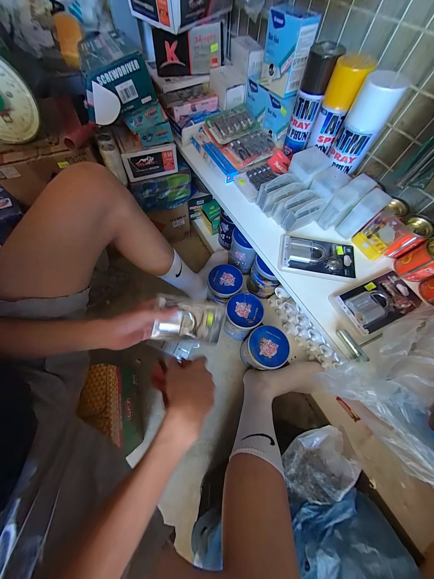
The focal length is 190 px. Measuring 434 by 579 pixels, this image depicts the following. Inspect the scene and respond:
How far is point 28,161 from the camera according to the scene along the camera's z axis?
411mm

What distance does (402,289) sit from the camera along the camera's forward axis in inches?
14.32

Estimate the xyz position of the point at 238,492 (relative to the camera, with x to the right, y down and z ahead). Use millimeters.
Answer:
(34, 326, 302)

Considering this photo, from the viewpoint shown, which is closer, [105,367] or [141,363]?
[105,367]

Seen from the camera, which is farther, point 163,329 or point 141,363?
point 141,363

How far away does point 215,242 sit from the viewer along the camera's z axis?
0.806 m

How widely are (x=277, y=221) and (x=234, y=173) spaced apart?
0.567 feet

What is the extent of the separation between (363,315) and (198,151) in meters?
0.580

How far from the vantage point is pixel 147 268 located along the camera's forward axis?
0.465 metres

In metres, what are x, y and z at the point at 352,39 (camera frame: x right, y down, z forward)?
(0.279, -0.515, 0.388)

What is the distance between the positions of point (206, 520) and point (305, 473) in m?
0.205

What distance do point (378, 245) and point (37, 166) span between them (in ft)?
2.496

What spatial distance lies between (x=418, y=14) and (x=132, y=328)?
708mm

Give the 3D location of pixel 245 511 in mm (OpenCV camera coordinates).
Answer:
(43, 331, 282)

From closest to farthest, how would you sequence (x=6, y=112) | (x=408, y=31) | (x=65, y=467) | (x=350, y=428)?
(x=65, y=467) < (x=408, y=31) < (x=6, y=112) < (x=350, y=428)

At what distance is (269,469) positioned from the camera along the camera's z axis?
325 millimetres

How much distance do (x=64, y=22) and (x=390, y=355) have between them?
3.437ft

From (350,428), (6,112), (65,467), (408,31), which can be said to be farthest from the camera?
(350,428)

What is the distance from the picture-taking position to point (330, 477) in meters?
0.343

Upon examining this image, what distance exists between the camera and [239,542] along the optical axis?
0.833 feet

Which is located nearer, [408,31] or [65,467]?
[65,467]

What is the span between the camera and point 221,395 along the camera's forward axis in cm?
60.5

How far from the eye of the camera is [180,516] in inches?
18.59
